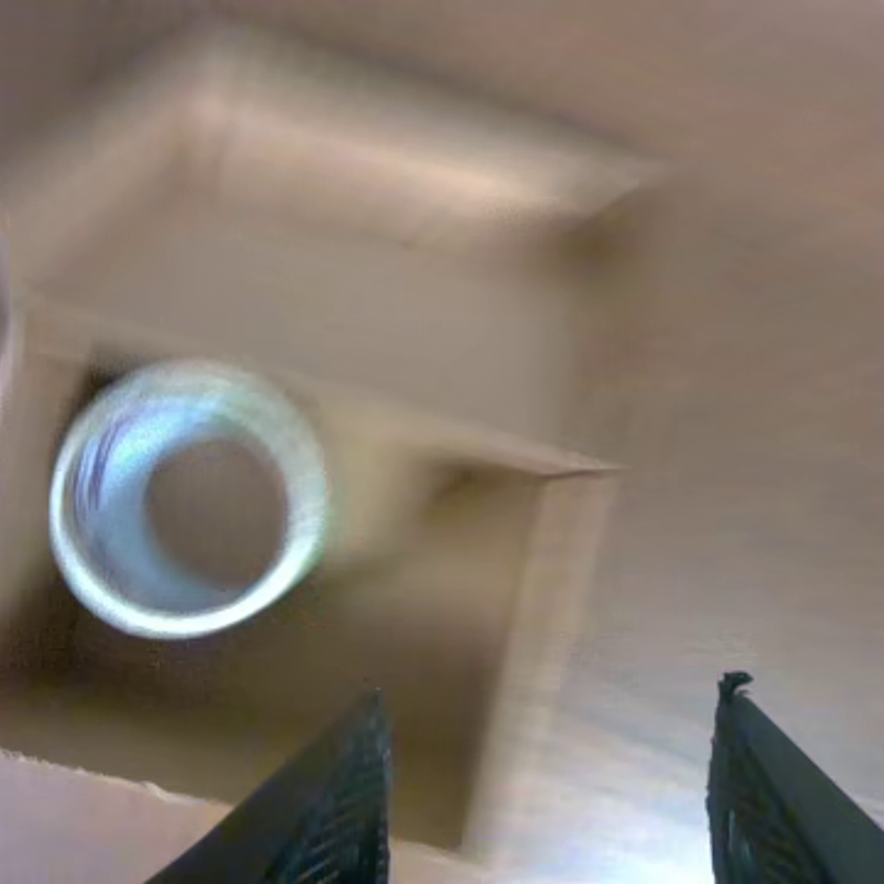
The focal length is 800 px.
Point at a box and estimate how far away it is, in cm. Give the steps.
Location: (300, 219)
Edges: (199, 799), (360, 65)
Size in pixels = √((360 - 199)² + (799 - 65)²) = 751 px
Physical size ≈ 32.8 cm
Depth = focal length × physical size / size in pixels = 800 × 32.8 / 751 = 34.9 cm
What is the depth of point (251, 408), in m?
0.283
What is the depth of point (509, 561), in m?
0.375
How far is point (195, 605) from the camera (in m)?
0.320
